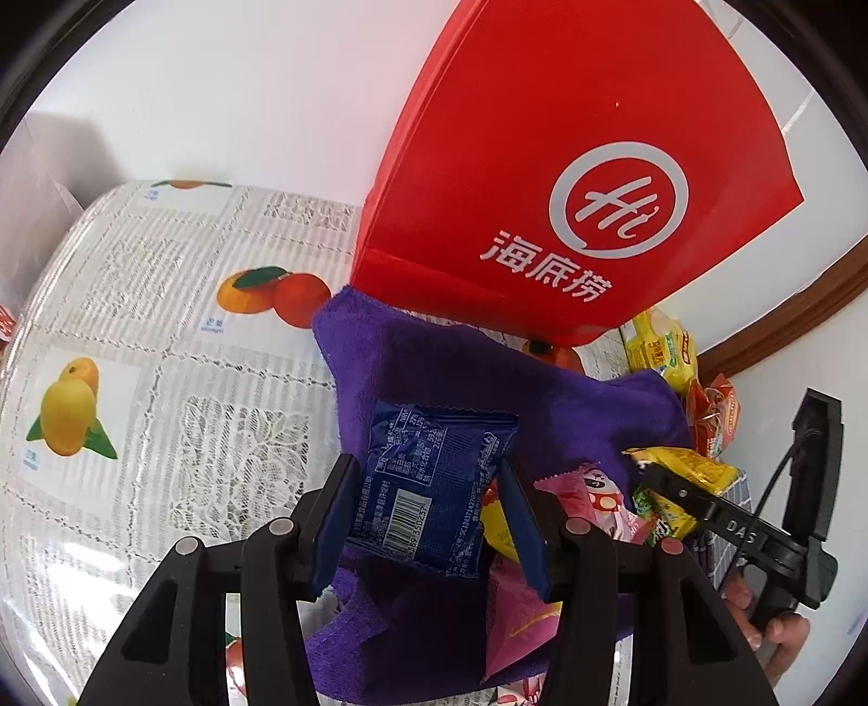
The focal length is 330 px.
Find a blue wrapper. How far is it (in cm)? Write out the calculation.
Location: (432, 461)
Edges: (364, 471), (481, 494)
Apparent size = √((481 − 364)² + (494 − 471)²) = 119 px
Physical size ≈ 4.1 cm
Distance = focal length × physical size ÷ apparent size = 330 × 4.1 ÷ 119 = 11.4 cm
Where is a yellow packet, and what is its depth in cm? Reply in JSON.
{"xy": [658, 344], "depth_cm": 32.4}
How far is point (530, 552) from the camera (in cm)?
7.5
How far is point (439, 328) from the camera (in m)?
0.206
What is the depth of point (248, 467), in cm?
15.9
